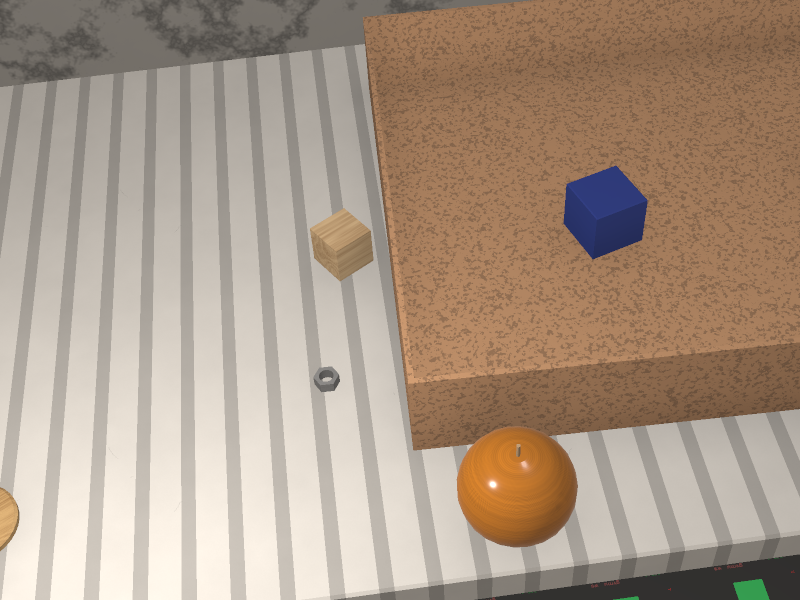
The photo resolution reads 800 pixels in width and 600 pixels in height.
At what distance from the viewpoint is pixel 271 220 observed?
0.97 meters

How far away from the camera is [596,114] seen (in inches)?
40.66

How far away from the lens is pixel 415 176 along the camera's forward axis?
0.99 meters

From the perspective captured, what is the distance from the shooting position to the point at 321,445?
2.692 ft

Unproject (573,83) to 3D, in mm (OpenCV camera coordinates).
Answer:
(155, -193, 1062)

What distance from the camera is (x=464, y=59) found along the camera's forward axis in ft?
3.48

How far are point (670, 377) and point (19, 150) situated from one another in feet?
1.98

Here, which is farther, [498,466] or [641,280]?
[641,280]

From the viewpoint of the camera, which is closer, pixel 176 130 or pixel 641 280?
pixel 641 280

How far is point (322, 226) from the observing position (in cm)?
91.5

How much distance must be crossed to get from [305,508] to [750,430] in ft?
1.00

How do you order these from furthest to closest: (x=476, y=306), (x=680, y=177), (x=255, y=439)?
(x=680, y=177) > (x=476, y=306) > (x=255, y=439)

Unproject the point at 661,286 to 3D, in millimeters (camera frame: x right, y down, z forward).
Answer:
(197, -10, 897)

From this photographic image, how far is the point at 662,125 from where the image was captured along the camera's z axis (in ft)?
3.34

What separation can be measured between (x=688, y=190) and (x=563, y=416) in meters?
0.27

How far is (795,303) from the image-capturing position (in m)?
0.88

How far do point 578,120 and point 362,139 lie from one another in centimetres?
18.8
